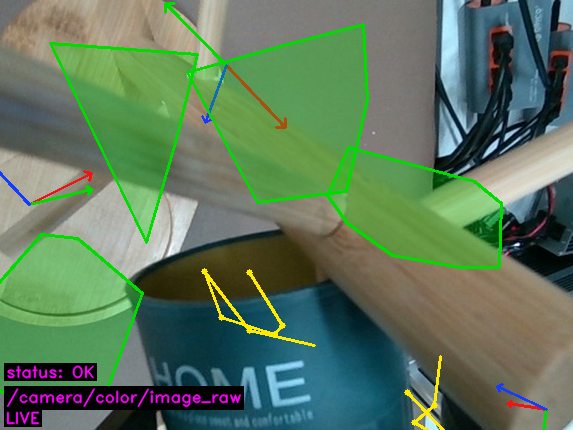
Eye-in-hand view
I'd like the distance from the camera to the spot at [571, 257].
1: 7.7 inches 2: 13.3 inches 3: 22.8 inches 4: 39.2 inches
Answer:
3: 22.8 inches
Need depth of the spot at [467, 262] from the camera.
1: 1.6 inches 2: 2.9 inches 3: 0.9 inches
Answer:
2: 2.9 inches
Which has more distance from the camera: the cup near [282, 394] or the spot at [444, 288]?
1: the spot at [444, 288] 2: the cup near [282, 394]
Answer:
2: the cup near [282, 394]
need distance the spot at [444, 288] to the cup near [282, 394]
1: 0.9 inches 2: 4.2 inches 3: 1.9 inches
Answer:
3: 1.9 inches
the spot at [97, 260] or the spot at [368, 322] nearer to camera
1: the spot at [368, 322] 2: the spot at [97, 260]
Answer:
1: the spot at [368, 322]
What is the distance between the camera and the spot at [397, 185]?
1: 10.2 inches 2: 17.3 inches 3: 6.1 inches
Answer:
2: 17.3 inches
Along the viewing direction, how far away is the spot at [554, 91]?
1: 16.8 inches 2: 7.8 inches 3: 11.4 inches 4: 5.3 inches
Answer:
1: 16.8 inches
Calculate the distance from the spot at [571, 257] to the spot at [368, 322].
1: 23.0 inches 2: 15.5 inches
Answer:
1: 23.0 inches
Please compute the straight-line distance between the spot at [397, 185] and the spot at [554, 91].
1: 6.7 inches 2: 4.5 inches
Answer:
1: 6.7 inches
